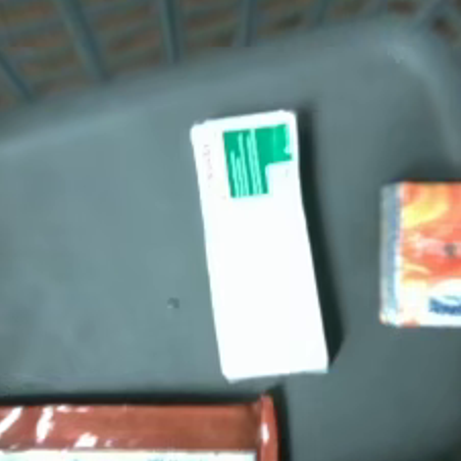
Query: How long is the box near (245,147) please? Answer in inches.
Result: 4.9 in
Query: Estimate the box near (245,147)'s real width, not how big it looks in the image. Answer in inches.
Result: 1.9 in
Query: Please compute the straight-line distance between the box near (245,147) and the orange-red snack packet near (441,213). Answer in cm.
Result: 10.0 cm
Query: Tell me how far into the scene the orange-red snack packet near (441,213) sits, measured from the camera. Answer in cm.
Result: 32.3 cm
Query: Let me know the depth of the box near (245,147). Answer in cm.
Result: 31.9 cm
